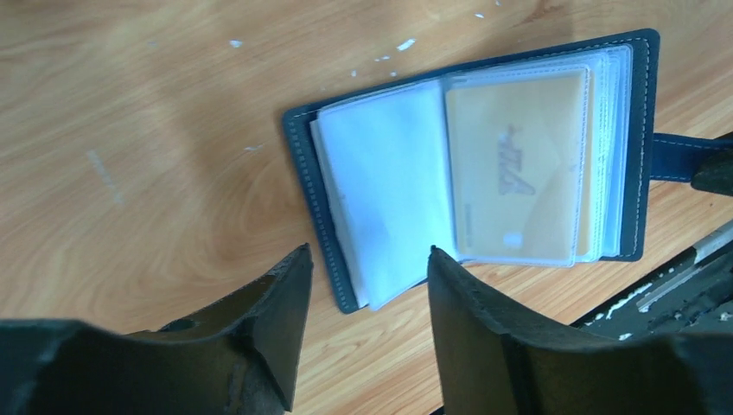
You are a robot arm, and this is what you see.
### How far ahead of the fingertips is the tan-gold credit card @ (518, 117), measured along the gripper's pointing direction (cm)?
5.0

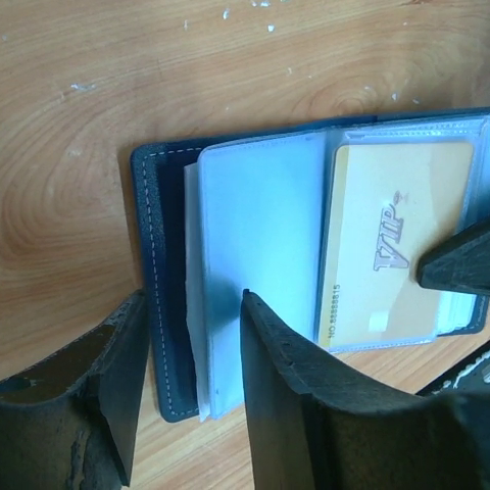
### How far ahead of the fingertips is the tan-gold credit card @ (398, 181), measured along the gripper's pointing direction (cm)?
4.4

